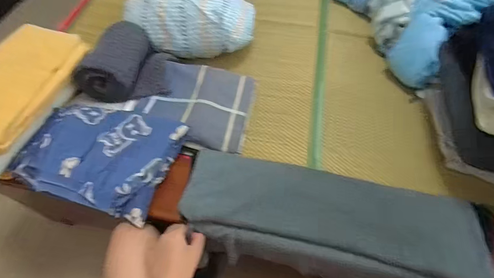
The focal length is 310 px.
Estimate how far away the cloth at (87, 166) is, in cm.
58.2
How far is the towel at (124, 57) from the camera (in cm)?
71.7
